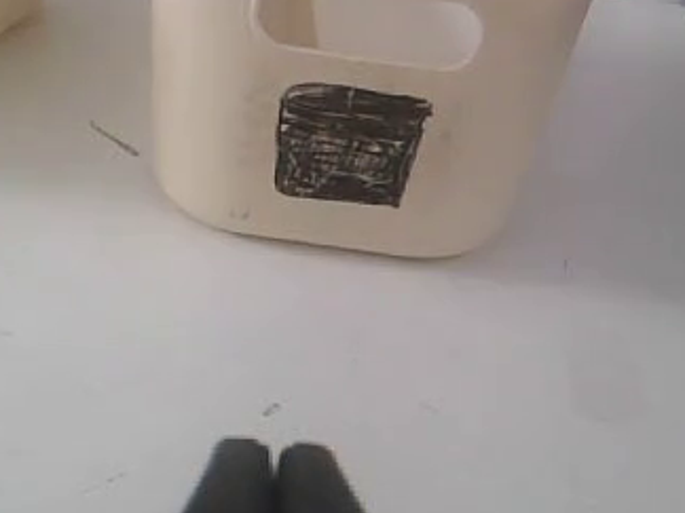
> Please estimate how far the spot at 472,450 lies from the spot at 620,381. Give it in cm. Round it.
7 cm.
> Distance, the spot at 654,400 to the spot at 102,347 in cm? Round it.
20 cm.
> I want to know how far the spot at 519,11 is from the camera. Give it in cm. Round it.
35 cm.
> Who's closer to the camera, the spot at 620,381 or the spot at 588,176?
The spot at 620,381.
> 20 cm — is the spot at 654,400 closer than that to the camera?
No.
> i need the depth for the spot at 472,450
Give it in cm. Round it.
35 cm.
